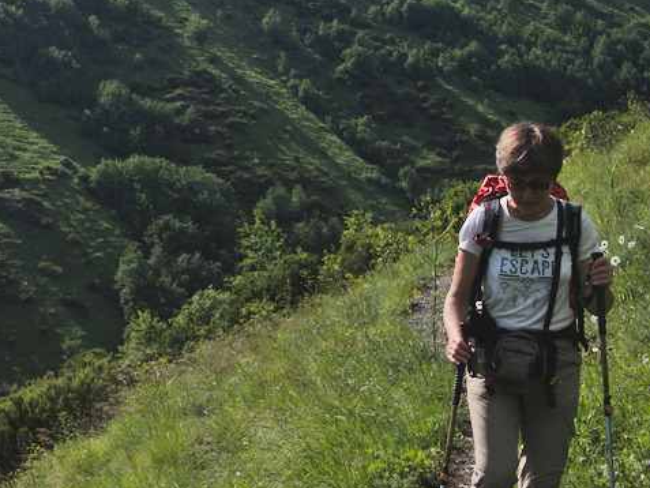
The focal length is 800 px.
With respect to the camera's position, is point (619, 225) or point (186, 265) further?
point (186, 265)

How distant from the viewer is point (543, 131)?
336 cm

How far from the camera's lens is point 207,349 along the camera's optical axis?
10933 millimetres

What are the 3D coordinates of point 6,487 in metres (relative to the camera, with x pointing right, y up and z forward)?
(-3.73, -2.83, 9.33)

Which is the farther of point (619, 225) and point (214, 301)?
point (214, 301)

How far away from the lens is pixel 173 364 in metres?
11.4

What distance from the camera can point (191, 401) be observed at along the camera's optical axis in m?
8.50

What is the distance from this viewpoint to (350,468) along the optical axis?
4.64m

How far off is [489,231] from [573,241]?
0.34 meters

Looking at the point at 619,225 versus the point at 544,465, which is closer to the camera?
the point at 544,465

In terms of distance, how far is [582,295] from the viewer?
3.41 metres

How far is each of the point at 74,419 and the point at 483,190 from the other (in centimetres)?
871

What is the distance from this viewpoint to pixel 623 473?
3.70m

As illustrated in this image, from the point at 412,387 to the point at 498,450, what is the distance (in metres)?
2.32

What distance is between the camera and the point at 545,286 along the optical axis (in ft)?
11.1

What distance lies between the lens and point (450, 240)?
11.4 meters

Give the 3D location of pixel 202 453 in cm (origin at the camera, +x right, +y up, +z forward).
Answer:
(-104, -175, 680)

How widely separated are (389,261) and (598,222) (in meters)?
5.26

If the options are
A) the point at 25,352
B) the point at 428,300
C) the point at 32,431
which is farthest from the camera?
the point at 25,352

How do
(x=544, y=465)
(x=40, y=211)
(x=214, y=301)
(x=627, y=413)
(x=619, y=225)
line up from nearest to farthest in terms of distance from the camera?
(x=544, y=465), (x=627, y=413), (x=619, y=225), (x=214, y=301), (x=40, y=211)

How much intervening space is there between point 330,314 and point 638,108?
19.4ft

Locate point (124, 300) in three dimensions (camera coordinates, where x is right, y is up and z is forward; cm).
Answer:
(-1719, -477, 6778)

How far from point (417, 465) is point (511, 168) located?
6.66 feet
